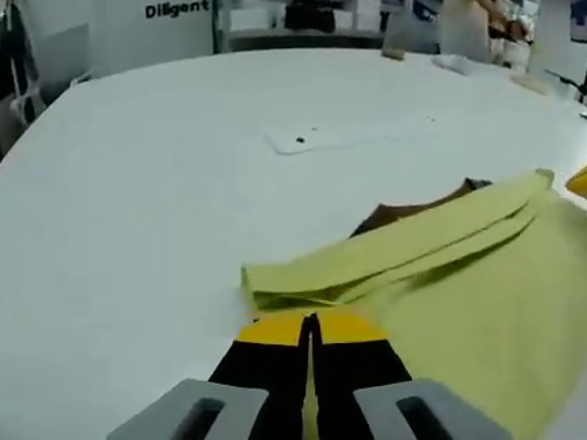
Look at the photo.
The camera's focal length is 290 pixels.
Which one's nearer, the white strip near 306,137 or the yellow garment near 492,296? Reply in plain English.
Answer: The nearer one is the yellow garment.
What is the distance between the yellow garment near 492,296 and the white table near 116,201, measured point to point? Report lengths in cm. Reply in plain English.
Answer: The distance is about 31.0 cm.
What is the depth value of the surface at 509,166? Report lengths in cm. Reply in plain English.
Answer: Depth: 29.2 cm.
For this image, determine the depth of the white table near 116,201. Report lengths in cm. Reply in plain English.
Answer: Around 22.7 cm.
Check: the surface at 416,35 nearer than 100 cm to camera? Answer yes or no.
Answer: no
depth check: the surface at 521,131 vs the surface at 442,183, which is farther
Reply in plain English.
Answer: The surface at 521,131, I'd say.
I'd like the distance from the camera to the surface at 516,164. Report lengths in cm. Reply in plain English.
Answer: It's roughly 29.5 cm from the lens.
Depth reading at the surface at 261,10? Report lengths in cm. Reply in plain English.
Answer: Roughly 148.0 cm from the viewpoint.
